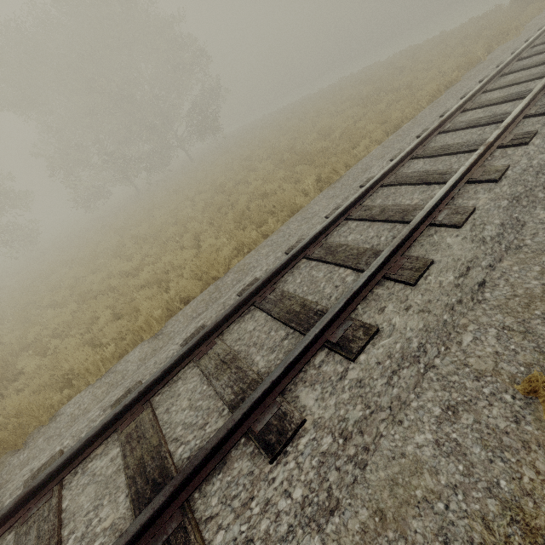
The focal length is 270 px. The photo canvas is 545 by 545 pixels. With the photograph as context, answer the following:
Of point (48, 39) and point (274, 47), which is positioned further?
point (274, 47)

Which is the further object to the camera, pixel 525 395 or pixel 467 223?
pixel 467 223

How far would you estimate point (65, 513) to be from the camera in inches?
115

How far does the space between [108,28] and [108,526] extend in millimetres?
32380

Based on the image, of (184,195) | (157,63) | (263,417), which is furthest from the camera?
(157,63)

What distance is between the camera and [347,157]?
8.55m

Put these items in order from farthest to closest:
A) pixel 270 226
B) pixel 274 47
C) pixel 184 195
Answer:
pixel 274 47 > pixel 184 195 > pixel 270 226

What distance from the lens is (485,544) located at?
1699mm

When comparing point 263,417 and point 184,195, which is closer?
point 263,417

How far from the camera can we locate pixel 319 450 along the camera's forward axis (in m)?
2.36

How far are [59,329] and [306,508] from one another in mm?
9136

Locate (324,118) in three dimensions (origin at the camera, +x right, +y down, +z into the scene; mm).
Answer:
(2932, -8747, 15508)

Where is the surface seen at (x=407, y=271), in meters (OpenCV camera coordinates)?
(1.71, -0.02, 3.44)

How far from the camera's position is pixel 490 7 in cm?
3172

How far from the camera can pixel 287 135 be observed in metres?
17.5

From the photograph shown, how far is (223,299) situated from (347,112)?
44.1ft

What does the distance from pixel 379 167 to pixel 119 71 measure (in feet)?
98.6

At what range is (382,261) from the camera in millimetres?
3533

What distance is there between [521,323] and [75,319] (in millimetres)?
10439

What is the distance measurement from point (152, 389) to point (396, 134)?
9.19m

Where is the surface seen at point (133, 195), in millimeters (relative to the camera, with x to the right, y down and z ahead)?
(-15057, -8334, 29469)
